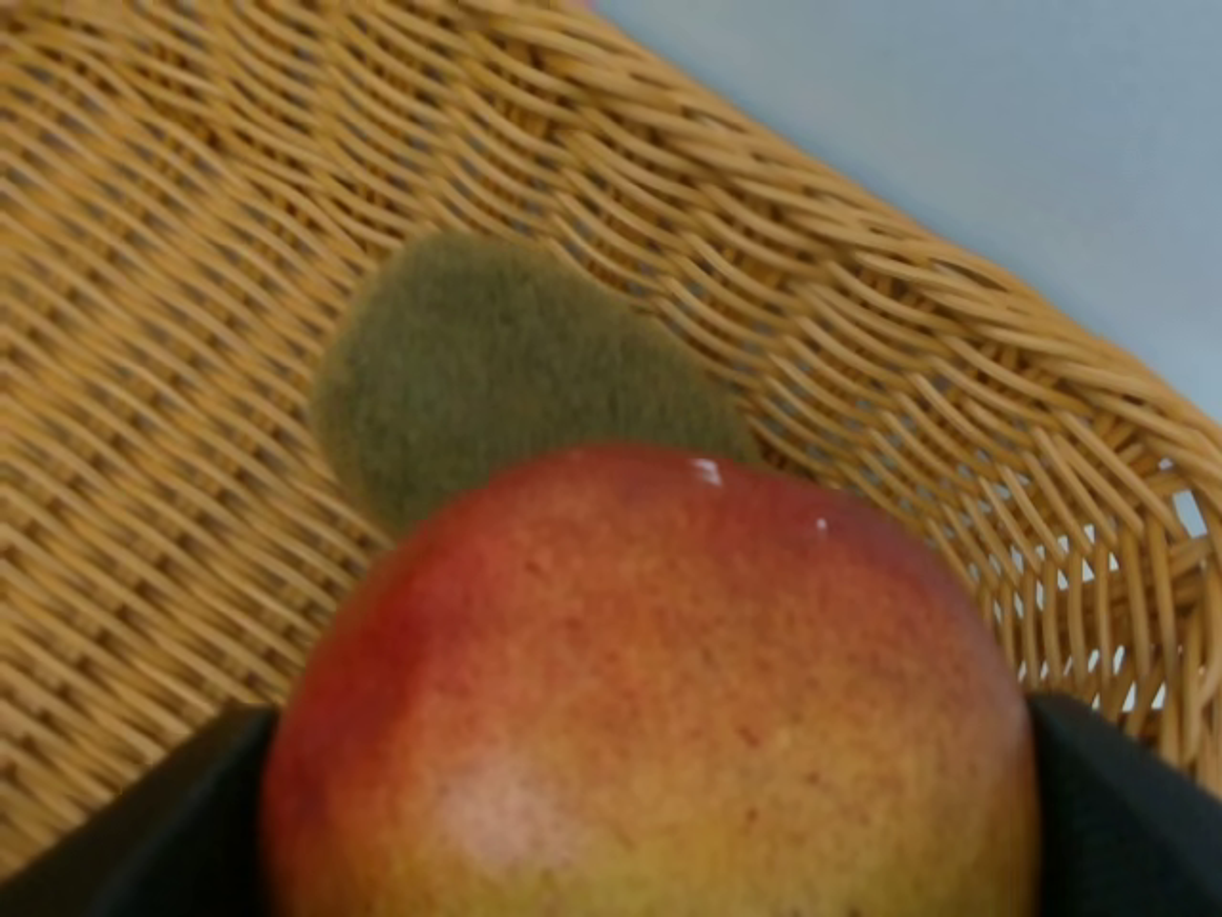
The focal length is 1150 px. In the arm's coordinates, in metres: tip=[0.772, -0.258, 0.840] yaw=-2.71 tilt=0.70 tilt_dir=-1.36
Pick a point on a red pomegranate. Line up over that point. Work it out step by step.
Red pomegranate: pixel (659, 690)
Going straight down, the gripper lands at: (653, 763)
Gap right in the picture ≈ -0.007 m
Gap up in the picture ≈ 0.004 m
Picture right, in the arm's axes = (cos(yaw), sin(yaw)) = (cos(-2.71), sin(-2.71)) = (-0.908, -0.418)
Picture up, in the arm's axes = (-sin(yaw), cos(yaw)) = (0.418, -0.908)
Move = gap right * picture right + gap up * picture up = -0.007 * (-0.908, -0.418) + 0.004 * (0.418, -0.908) = (0.008, -0.001) m
Target = tip + move = (0.772, -0.258) + (0.008, -0.001) = (0.780, -0.259) m
Length of the move = sqrt(0.008^2 + (-0.001)^2) = 0.008 m
Already lined up (within 0.02 m)? 0.008 < 0.02, so yes
